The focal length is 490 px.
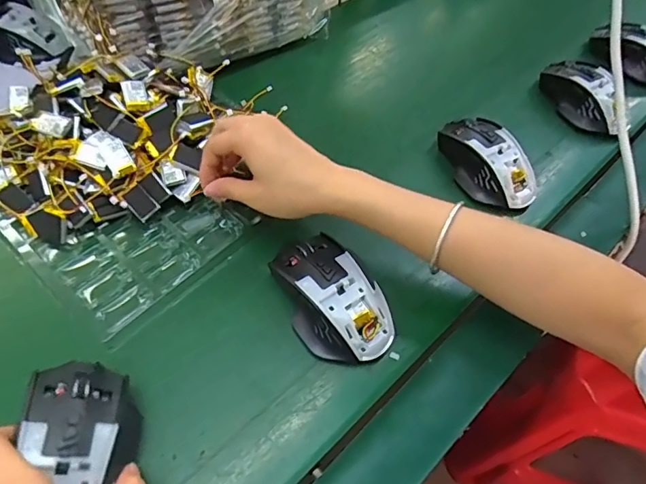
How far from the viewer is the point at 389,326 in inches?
15.02

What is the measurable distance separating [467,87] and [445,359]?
0.370m

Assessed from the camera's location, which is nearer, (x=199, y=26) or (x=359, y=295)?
(x=359, y=295)

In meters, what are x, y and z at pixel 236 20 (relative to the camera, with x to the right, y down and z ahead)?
(-0.092, -0.238, 0.520)

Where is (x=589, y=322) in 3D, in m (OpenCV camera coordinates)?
(0.178, 0.054, 0.326)

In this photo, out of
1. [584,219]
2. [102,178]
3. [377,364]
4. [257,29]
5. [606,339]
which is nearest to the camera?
[606,339]

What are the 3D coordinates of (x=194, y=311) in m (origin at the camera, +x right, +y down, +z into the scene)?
(-0.104, 0.056, 0.393)

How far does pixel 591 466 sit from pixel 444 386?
980 millimetres

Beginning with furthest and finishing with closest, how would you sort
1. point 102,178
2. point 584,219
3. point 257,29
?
point 257,29
point 584,219
point 102,178

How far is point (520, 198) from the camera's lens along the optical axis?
474mm

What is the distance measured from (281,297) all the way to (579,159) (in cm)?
36.0

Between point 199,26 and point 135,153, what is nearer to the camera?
point 135,153

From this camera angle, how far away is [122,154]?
41.6cm

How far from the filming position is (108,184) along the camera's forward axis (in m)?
0.415

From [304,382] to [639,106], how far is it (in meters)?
0.544

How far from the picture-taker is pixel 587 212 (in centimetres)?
46.6

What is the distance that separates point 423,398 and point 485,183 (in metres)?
0.222

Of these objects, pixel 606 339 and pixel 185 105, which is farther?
pixel 185 105

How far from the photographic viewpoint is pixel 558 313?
0.334m

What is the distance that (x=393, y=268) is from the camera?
17.48 inches

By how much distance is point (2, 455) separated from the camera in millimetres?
255

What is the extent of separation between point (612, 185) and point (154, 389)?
1.511ft

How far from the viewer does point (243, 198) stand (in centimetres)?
39.7
